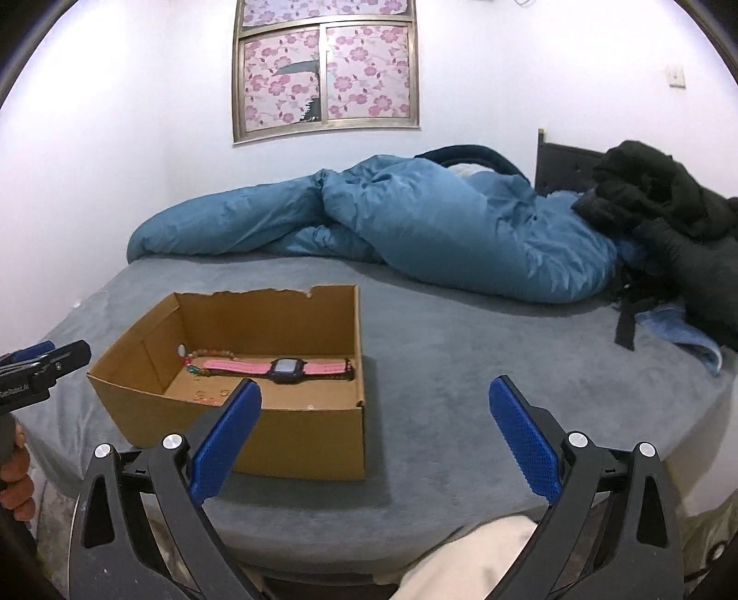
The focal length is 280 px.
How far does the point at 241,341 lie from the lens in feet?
1.28

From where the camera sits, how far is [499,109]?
158.2 cm

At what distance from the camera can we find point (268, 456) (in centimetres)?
20.4

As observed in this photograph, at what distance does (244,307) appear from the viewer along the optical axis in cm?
37.0

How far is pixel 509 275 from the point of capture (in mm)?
483

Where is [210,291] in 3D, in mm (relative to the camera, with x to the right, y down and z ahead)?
(-404, -32, 608)

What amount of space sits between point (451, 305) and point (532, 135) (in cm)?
180.8

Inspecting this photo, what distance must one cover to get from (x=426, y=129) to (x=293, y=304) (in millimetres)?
1876

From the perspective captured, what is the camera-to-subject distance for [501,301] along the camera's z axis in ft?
1.79

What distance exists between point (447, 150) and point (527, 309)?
68.9 centimetres

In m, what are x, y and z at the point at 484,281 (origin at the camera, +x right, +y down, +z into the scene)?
(0.208, -0.044, 0.523)

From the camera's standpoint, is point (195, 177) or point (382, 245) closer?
point (382, 245)

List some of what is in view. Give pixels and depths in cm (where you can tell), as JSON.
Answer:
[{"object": "box", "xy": [300, 439], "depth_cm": 19.2}, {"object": "watch", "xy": [288, 369], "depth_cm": 35.3}, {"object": "pale trouser leg", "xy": [471, 554]}]

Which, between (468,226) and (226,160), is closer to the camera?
(468,226)

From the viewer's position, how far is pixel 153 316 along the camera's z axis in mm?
303

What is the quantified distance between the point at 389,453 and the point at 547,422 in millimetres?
220

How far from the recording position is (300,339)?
1.286 ft

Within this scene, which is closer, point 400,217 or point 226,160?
point 400,217
